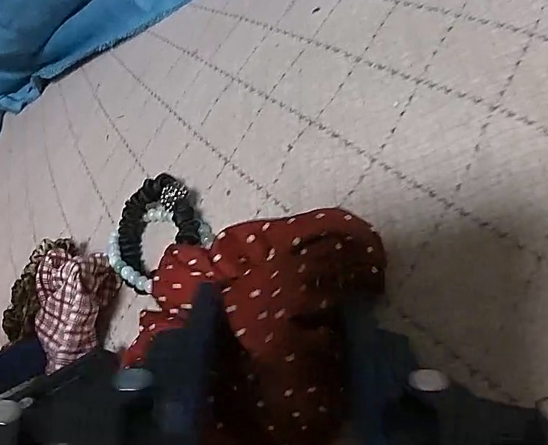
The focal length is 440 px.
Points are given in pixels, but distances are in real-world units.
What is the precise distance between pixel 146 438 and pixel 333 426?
6.1 centimetres

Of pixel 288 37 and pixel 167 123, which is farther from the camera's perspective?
pixel 167 123

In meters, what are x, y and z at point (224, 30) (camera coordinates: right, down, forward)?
(-0.030, -0.116, 0.249)

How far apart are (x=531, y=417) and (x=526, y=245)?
0.053m

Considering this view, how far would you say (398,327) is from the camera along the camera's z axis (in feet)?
0.392

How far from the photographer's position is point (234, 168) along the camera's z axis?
0.619ft

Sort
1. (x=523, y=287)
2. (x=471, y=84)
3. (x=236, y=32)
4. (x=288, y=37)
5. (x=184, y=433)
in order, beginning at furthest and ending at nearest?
(x=236, y=32)
(x=288, y=37)
(x=471, y=84)
(x=523, y=287)
(x=184, y=433)

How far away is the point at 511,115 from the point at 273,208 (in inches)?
3.58

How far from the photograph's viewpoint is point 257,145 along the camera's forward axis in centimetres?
18.6

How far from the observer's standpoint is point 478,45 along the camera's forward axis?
13.7 cm

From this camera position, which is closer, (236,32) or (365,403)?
(365,403)

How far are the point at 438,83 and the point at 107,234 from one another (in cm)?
18.2

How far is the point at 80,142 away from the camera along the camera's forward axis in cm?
30.8

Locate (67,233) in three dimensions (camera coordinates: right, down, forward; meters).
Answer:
(-0.132, 0.009, 0.260)

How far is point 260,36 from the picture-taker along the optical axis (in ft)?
0.730

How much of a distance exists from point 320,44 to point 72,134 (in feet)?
0.756

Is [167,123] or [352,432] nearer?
[352,432]

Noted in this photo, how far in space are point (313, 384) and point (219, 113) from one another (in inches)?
5.90

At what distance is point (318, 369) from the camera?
0.104m

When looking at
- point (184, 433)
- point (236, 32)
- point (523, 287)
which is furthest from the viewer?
point (236, 32)

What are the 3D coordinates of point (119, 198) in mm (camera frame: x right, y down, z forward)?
(-87, -13, 237)

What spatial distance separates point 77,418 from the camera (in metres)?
0.066

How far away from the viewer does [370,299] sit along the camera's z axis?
0.416 ft
